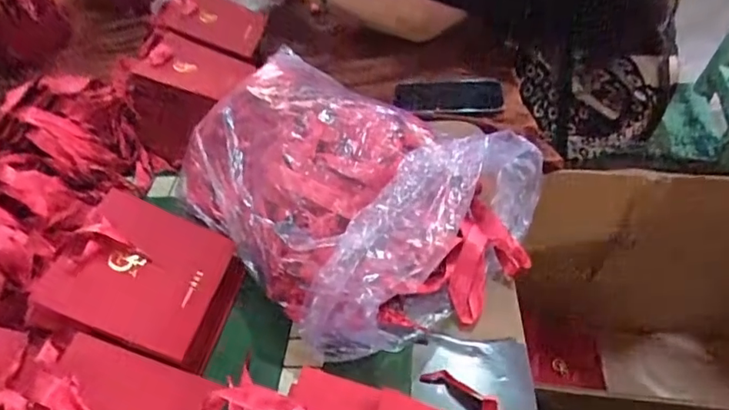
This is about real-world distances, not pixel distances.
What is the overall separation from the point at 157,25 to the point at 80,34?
0.293 m

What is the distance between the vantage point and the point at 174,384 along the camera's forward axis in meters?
0.477

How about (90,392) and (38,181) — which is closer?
(90,392)

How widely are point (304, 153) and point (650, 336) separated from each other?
2.741 ft

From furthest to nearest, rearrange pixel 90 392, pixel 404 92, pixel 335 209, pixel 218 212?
pixel 404 92 → pixel 218 212 → pixel 335 209 → pixel 90 392

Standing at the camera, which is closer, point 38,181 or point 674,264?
point 38,181

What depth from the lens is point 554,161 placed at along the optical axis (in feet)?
2.641

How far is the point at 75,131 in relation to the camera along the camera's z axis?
2.320 ft

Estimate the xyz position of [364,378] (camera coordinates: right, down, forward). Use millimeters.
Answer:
(0, 162, 510)

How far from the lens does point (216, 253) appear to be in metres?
0.560

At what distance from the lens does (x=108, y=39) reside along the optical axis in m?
1.016

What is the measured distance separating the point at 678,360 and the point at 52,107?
114.6cm

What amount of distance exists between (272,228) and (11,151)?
0.342m

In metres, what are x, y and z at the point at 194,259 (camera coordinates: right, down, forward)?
(-0.170, 0.055, 0.548)

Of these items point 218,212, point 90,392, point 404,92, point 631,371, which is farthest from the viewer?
point 631,371

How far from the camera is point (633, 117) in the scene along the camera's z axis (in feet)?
3.092

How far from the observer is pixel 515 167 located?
0.598 metres

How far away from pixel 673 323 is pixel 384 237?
2.612 feet

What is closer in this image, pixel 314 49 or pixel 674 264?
pixel 674 264

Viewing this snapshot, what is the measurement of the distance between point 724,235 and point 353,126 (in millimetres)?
723

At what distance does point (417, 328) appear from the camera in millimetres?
537

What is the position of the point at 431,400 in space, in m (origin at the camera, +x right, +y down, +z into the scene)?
(0.061, 0.177, 0.496)

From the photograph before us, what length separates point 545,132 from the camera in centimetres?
96.2
